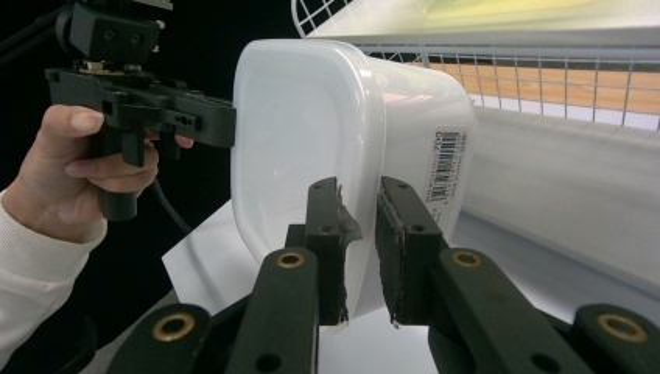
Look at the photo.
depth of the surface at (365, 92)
102 mm, roughly.

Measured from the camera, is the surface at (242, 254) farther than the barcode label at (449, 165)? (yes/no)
yes

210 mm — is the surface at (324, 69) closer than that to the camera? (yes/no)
yes

